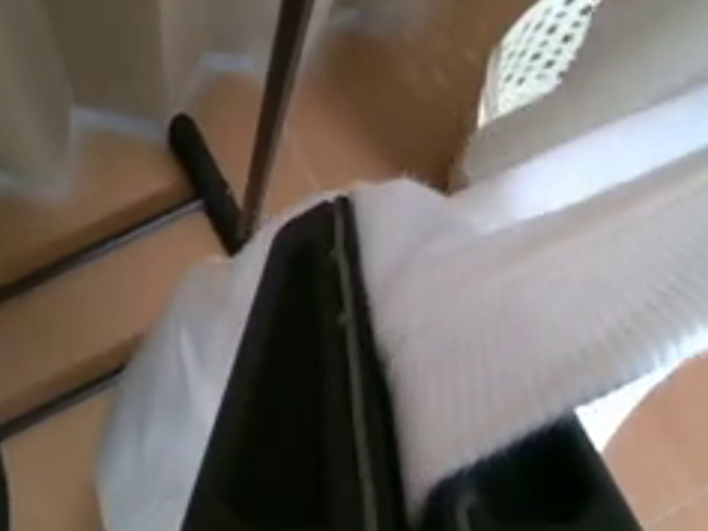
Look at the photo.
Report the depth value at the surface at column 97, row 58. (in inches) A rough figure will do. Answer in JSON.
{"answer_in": 45}
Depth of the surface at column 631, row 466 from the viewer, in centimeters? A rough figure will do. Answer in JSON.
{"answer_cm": 135}
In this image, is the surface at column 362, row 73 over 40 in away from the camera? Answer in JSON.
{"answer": true}
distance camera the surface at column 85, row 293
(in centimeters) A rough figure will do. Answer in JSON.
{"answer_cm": 129}
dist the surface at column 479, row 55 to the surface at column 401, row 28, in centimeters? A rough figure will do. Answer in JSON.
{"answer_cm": 12}
